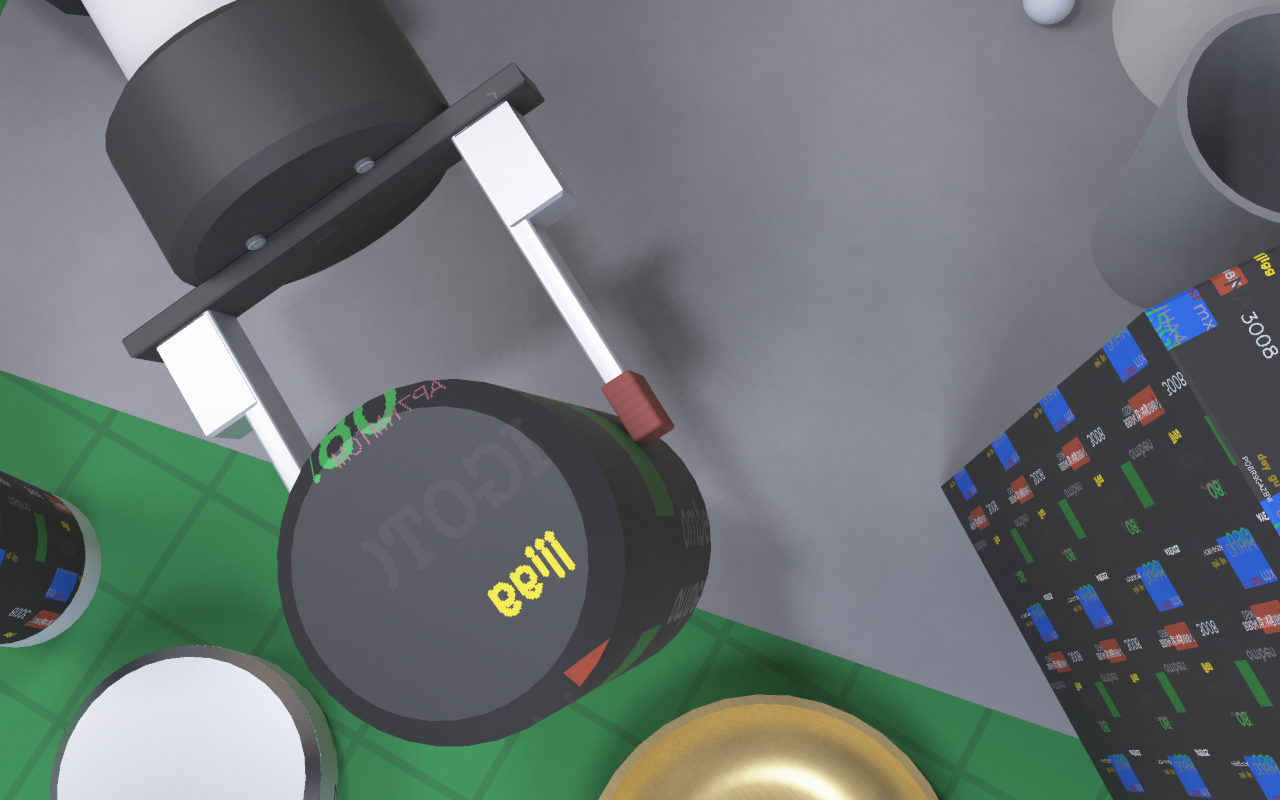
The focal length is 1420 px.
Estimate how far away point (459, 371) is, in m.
0.509
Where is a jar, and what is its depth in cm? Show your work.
Position in the image: (484, 558)
Endpoints: (395, 388), (574, 701)
Apparent span = √((574 − 395)² + (701 − 388)²) = 361 px
True span ≈ 7.3 cm
Distance from the camera = focal length × true span / apparent span = 1420 × 7.3 / 361 = 28.7 cm
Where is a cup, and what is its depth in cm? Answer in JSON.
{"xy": [1172, 185], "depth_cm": 42.9}
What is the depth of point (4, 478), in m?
0.436
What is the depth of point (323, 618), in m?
0.285
